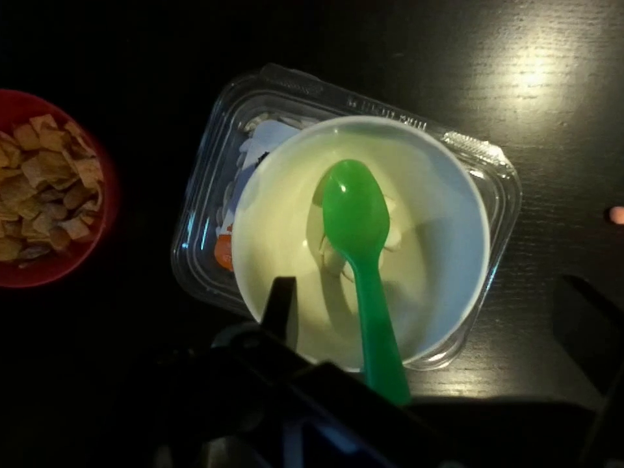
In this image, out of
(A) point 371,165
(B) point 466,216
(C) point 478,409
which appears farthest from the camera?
(A) point 371,165

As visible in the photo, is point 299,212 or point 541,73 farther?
point 541,73

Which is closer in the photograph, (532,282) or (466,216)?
(466,216)

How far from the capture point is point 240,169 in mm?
278

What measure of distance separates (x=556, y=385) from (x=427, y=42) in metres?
0.27

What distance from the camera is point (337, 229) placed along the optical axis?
23.7 cm

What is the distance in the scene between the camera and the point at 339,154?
232 millimetres

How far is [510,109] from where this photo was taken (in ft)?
1.07

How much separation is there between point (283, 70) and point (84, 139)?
14.0 centimetres

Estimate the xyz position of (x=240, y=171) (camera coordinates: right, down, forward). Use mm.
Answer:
(-41, -36, 278)

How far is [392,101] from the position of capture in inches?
13.00

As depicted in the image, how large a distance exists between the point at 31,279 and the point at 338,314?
0.20m

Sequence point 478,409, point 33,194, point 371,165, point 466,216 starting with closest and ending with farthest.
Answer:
1. point 478,409
2. point 466,216
3. point 371,165
4. point 33,194

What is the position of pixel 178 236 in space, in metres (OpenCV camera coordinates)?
(-0.078, 0.001, 0.285)

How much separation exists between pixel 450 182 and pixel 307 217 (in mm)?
77

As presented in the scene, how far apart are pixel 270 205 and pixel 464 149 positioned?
0.12m

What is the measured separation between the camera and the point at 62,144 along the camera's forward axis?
1.046 ft

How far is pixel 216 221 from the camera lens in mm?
283

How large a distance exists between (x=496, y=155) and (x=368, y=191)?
0.08 metres

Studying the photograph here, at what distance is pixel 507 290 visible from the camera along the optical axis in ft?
1.12

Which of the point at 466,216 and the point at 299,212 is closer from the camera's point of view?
the point at 466,216

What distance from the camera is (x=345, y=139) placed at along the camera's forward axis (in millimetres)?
222

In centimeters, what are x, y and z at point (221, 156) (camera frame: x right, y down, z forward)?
(-5.2, -4.4, 27.9)
